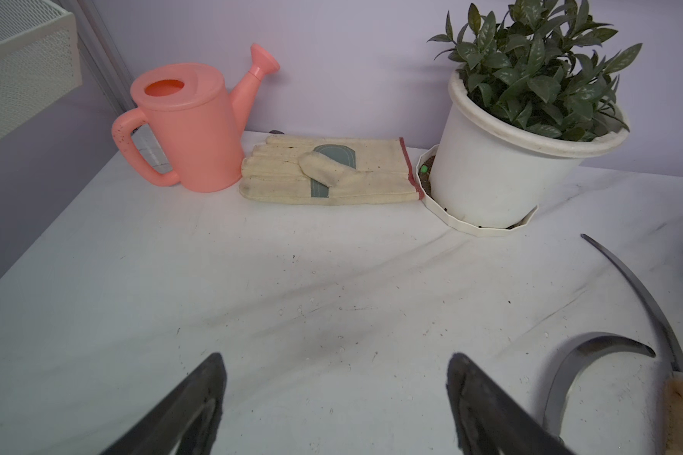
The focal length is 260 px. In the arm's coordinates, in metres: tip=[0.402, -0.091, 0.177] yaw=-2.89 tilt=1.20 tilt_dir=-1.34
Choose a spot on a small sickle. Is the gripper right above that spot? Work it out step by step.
Small sickle: pixel (605, 344)
Going straight down, the gripper lands at: (329, 423)
Error right in the image ≈ 0.274 m
Error up in the image ≈ 0.062 m
Image right, in the arm's axes = (cos(yaw), sin(yaw)) = (cos(-2.89), sin(-2.89)) = (-0.969, -0.249)
Image up, in the arm's axes = (-sin(yaw), cos(yaw)) = (0.249, -0.969)
Move = error right × image right + error up × image up = 0.274 × (-0.969, -0.249) + 0.062 × (0.249, -0.969) = (-0.250, -0.128) m
Target = tip + move = (0.402, -0.091) + (-0.250, -0.128) = (0.152, -0.219) m
Length of the move = √((-0.250)² + (-0.128)²) = 0.281 m
Lined up (within 0.02 m)? 0.281 ≥ 0.02, so no
